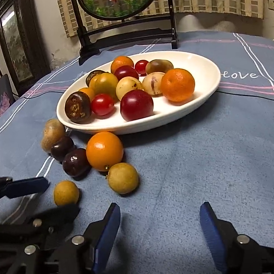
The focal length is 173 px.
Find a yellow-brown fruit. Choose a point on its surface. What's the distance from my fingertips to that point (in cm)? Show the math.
Where the fingertips would meet: at (162, 210), depth ~ 12.9 cm
Yellow-brown fruit: at (122, 178), depth ~ 13.6 cm
Ahead = object depth - fingertip depth = 13.6 - 12.9 = 0.7 cm
Right of the fingertips ~ -3.2 cm
Down from the fingertips ~ -2.4 cm
Total distance = sqrt(ahead**2 + right**2 + down**2) = sqrt(0.7**2 + (-3.2)**2 + (-2.4)**2) = 4.1 cm
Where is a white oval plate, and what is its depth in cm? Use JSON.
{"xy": [205, 72], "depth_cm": 24.1}
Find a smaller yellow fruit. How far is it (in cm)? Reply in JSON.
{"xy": [66, 193], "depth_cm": 13.6}
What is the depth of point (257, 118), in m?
0.185
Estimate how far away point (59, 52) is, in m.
1.166
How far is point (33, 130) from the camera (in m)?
0.254
